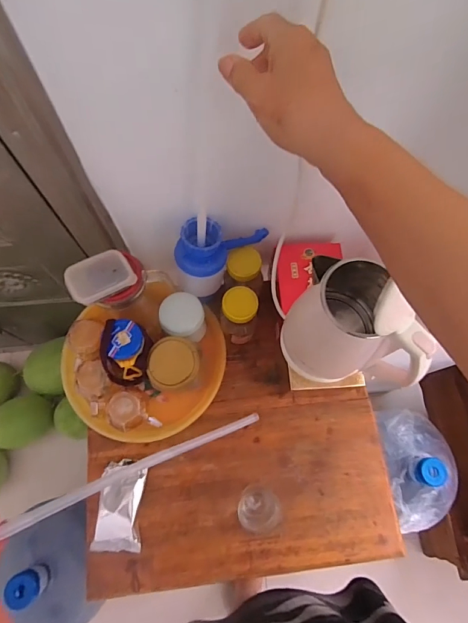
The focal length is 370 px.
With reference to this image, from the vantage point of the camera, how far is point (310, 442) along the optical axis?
724 mm

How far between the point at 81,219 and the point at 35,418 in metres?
0.78

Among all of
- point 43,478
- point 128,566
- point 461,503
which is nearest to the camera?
point 128,566

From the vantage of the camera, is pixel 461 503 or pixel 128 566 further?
pixel 461 503

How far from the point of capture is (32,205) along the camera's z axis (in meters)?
0.59

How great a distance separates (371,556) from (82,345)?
2.144ft

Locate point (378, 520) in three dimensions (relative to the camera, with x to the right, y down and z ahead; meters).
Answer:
(0.264, 0.382, 0.666)

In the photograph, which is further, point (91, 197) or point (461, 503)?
point (461, 503)

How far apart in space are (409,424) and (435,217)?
0.77 metres

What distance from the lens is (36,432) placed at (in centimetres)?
112.3

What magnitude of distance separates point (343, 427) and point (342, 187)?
22.49 inches

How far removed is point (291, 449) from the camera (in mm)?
723

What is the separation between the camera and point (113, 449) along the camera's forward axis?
0.69 meters

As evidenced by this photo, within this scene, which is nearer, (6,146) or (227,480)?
(6,146)

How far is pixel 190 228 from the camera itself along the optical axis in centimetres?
62.6

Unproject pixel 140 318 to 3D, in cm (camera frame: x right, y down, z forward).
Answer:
(-17.8, 1.3, 70.7)

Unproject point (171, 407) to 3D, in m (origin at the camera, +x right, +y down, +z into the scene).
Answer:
(-0.122, 0.188, 0.720)

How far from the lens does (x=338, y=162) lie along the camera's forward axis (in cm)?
26.6

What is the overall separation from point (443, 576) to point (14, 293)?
4.185 feet

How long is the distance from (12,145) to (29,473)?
977 mm

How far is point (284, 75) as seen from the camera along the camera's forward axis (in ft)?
0.88

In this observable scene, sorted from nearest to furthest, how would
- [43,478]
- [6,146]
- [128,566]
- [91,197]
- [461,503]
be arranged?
[6,146], [91,197], [128,566], [461,503], [43,478]

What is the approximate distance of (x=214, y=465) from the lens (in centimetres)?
70.1
